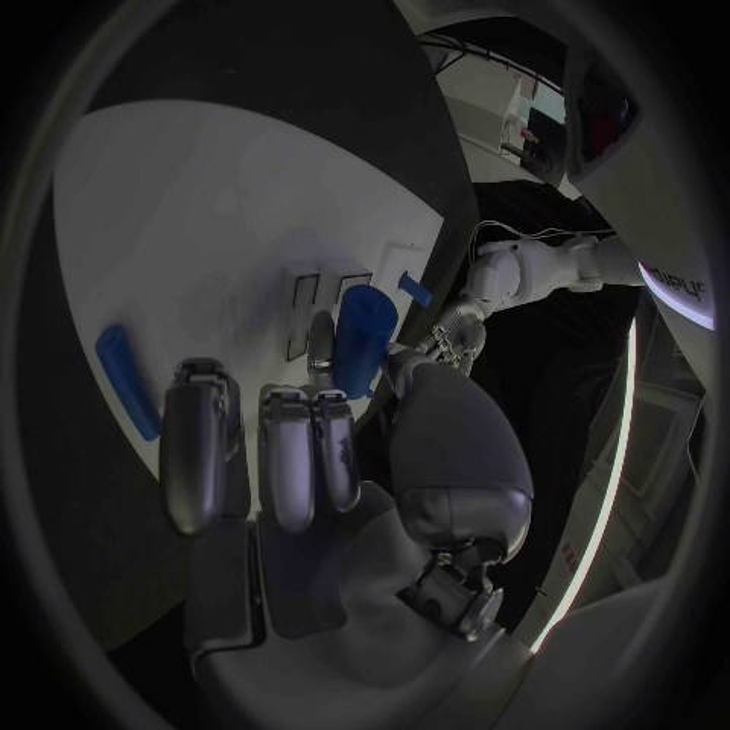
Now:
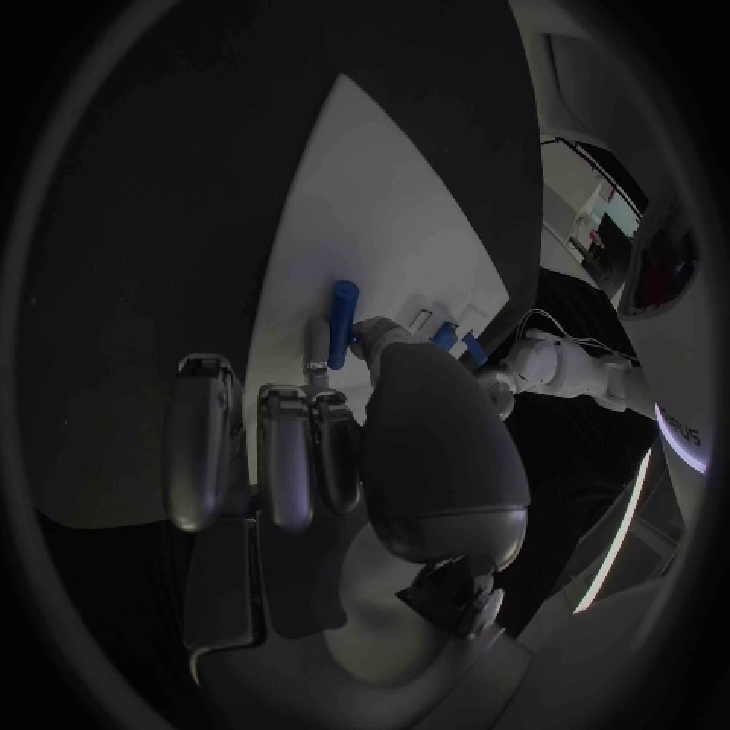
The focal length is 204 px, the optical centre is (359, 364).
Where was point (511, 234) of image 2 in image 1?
[412, 141]
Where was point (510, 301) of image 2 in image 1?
[446, 223]
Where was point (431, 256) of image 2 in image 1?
[285, 209]
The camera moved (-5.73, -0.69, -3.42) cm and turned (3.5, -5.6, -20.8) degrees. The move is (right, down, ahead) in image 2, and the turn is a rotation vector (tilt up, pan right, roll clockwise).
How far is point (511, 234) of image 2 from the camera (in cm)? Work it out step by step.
Same point in image 1: (412, 141)
Lens distortion: too large to triangulate
Depth by eye ≈ 17.6 cm
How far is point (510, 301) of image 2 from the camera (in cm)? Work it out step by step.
Same point in image 1: (446, 223)
Lens distortion: too large to triangulate
Depth by eye ≈ 33.8 cm
